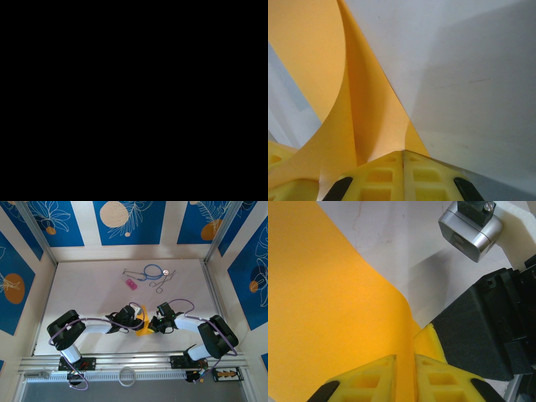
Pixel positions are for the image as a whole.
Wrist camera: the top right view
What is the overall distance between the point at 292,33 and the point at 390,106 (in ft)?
0.282

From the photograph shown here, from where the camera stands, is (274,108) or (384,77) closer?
(384,77)

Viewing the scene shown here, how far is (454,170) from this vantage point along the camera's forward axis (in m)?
0.074

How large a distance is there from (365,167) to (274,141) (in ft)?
2.300

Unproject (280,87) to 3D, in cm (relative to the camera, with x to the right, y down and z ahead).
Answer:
(-14.0, -1.6, 18.8)

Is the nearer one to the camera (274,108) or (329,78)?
(329,78)

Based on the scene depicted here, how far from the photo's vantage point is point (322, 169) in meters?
0.090

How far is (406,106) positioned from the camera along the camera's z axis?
0.238 ft

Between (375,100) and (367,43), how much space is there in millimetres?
29

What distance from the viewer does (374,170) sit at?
71mm

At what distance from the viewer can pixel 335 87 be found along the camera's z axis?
0.105m

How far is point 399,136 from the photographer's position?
8.7cm

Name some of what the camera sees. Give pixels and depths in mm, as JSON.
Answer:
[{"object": "paper", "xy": [369, 113], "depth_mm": 93}]

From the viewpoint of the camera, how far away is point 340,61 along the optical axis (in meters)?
0.087

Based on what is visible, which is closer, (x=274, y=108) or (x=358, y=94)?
(x=358, y=94)

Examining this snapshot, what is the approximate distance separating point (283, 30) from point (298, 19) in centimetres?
3.0

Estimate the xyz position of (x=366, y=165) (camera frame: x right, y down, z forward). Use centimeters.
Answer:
(-1.6, 2.9, 7.4)

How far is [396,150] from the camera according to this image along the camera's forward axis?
96 millimetres
